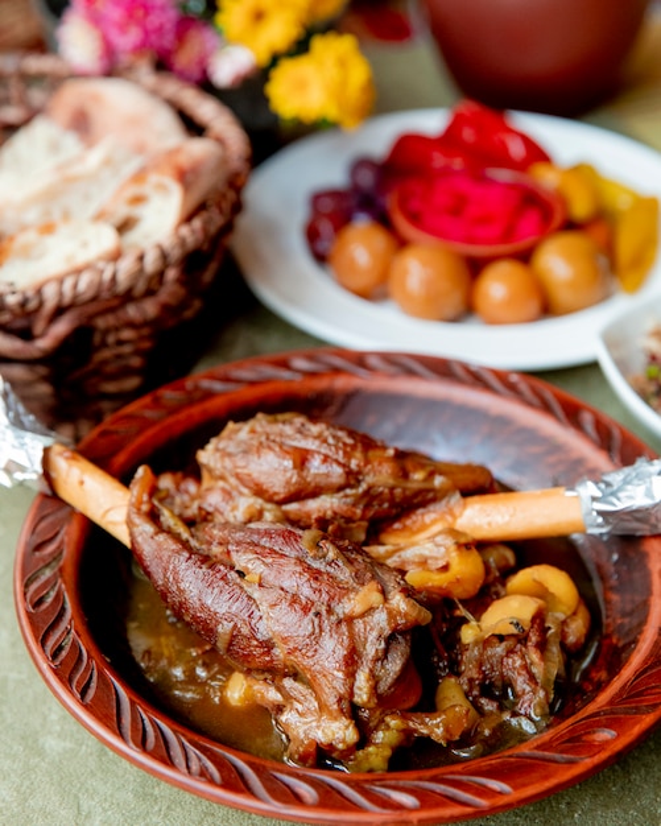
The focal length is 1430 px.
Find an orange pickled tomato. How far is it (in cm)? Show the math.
Position in the image: (430, 283)
Endpoints: (392, 261), (469, 304)
Size in the image = sqrt((469 - 392)**2 + (304 - 261)**2) = 88 px
True size ~ 4.6 cm
Distance = focal length * true size / size in the image = 1430 * 4.6 / 88 = 74.7 cm
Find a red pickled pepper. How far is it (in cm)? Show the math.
Position in the image: (467, 144)
Endpoints: (389, 152), (536, 141)
Size in the image = sqrt((536 - 389)**2 + (152 - 141)**2) = 147 px
True size ~ 8.8 cm
Distance = focal length * true size / size in the image = 1430 * 8.8 / 147 = 85.6 cm
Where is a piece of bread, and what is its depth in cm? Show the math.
Position in the image: (115, 114)
Endpoints: (50, 96), (186, 132)
Size in the image = sqrt((186 - 50)**2 + (132 - 96)**2) = 141 px
True size ~ 7.6 cm
Distance = focal length * true size / size in the image = 1430 * 7.6 / 141 = 77.1 cm
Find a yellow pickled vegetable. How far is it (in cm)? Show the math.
Position in the image: (571, 188)
Endpoints: (538, 162), (598, 210)
Size in the image = sqrt((598 - 538)**2 + (210 - 162)**2) = 77 px
True size ~ 4.3 cm
Distance = focal length * true size / size in the image = 1430 * 4.3 / 77 = 79.9 cm
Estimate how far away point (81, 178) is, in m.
0.73
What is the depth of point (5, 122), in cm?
80.6
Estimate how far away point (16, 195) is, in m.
0.73
